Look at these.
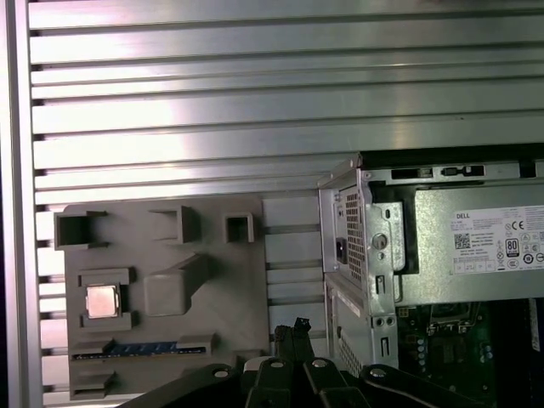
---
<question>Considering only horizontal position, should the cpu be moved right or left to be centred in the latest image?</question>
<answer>right</answer>
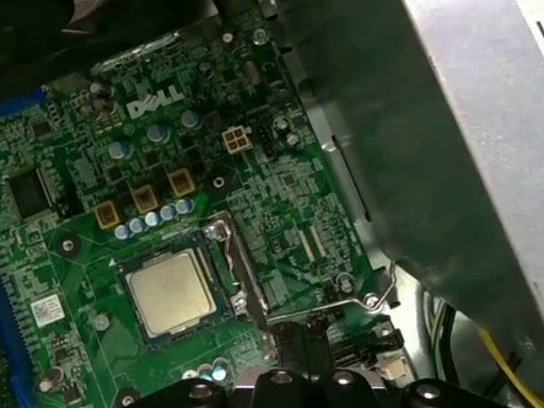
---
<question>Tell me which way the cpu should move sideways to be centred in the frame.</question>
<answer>right</answer>
